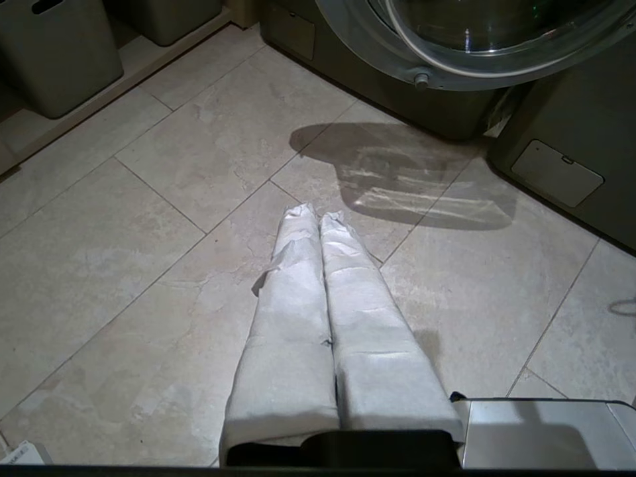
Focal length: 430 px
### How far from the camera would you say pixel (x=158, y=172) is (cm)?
103.8 cm.

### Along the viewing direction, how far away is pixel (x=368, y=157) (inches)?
44.0 in.

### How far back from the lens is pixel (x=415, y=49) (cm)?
59.9 cm.

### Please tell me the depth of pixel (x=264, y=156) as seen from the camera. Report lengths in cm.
109.0 cm.

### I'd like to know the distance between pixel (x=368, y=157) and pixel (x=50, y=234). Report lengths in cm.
78.6 cm.

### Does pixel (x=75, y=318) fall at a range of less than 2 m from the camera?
Yes.

